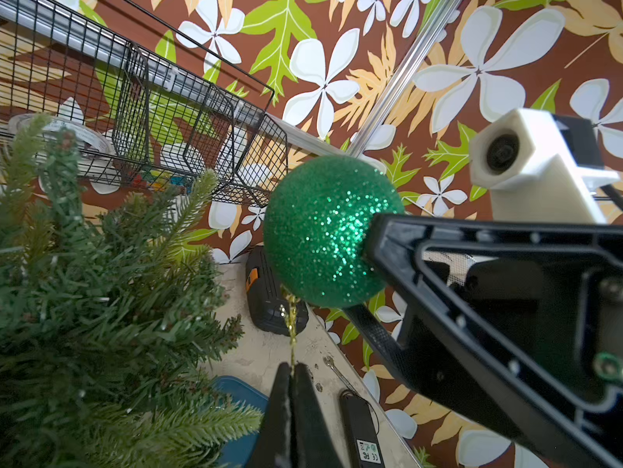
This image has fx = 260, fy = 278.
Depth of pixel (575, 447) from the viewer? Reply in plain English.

The distance between the lens and pixel (575, 447) is 0.069 m.

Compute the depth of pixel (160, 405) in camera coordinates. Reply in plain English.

From the lens, pixel (160, 405) is about 0.153 m away.

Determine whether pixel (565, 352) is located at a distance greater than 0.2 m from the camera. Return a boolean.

false

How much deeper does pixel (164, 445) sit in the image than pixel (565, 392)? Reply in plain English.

The additional distance from the camera to pixel (164, 445), beyond pixel (565, 392), is 0.070 m.

